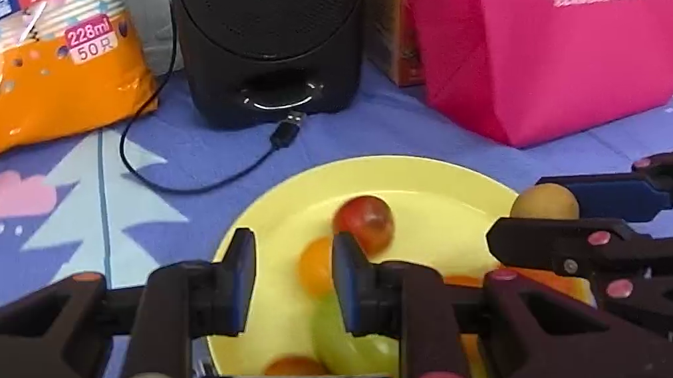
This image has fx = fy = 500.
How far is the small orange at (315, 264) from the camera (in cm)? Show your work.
Real size ~ 2.7 cm
Edge pixels: (315, 239), (315, 297)
Size in the image = 297 - 239 = 58 px
Distance from the camera = focal length * real size / size in the image = 500 * 2.7 / 58 = 23.3 cm
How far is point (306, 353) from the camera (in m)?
0.201
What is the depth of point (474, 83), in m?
0.287
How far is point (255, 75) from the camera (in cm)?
32.3
